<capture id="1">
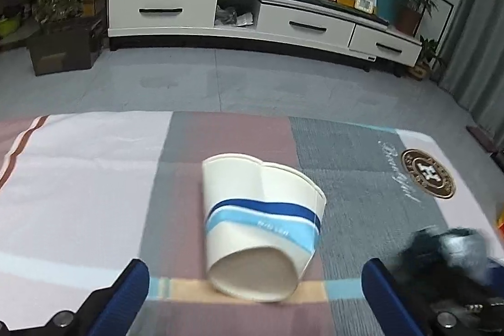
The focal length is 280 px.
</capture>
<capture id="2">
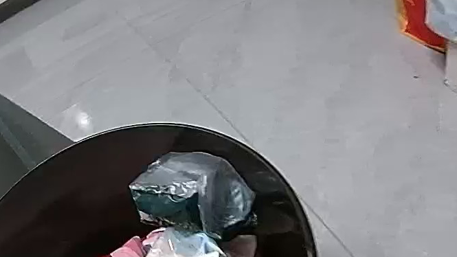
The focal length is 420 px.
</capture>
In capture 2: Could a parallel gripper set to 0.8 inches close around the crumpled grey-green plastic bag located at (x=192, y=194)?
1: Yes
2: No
2: No
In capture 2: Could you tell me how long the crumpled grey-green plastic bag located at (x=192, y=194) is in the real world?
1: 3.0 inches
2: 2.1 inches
1: 3.0 inches
